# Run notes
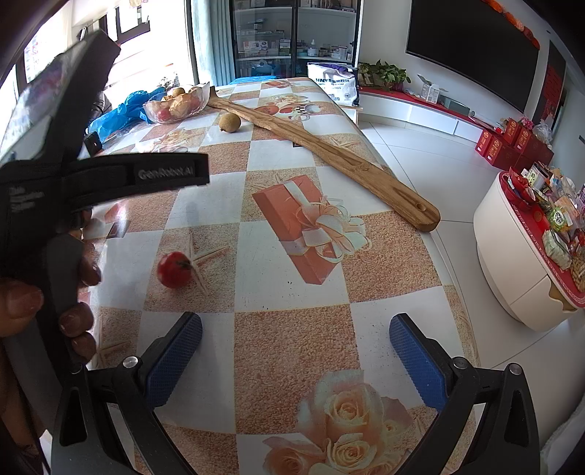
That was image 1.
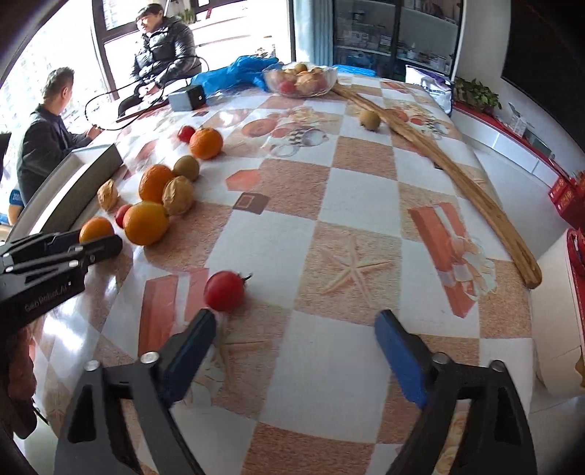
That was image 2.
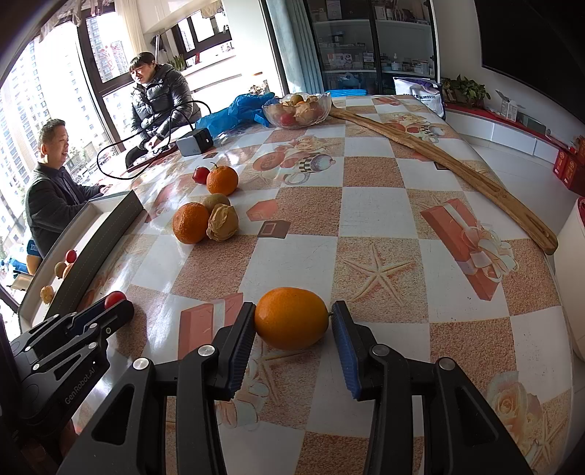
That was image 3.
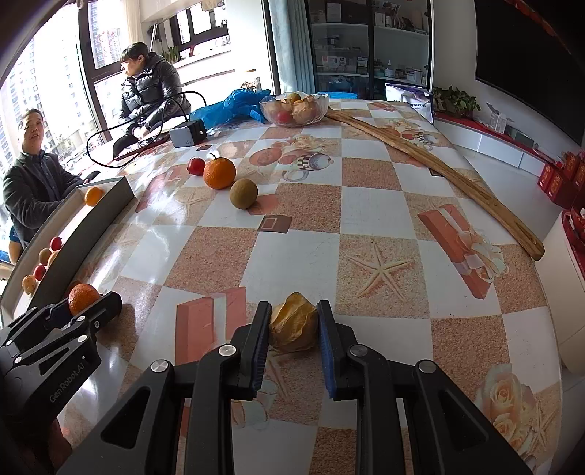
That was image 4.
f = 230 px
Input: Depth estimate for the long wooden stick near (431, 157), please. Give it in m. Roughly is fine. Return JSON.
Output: {"answer_m": 0.22}
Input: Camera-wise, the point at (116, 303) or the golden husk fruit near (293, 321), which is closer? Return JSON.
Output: {"answer": "golden husk fruit near (293, 321)"}
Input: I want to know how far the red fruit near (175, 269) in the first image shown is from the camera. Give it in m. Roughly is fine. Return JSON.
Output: {"answer_m": 0.12}
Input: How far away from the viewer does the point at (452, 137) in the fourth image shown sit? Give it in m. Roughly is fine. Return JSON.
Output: {"answer_m": 1.32}
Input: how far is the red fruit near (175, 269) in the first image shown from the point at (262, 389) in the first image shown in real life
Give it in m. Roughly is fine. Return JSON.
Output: {"answer_m": 0.08}
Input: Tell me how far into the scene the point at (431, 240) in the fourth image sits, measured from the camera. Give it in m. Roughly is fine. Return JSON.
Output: {"answer_m": 0.16}
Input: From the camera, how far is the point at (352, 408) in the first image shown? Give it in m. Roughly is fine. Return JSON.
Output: {"answer_m": 0.09}
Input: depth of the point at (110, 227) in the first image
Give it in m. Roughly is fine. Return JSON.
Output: {"answer_m": 0.15}
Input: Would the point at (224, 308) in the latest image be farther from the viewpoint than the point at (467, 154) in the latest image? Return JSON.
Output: {"answer": false}
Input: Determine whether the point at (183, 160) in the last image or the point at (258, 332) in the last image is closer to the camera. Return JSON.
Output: {"answer": "point at (258, 332) in the last image"}
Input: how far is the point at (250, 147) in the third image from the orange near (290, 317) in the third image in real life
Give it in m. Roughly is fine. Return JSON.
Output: {"answer_m": 0.30}
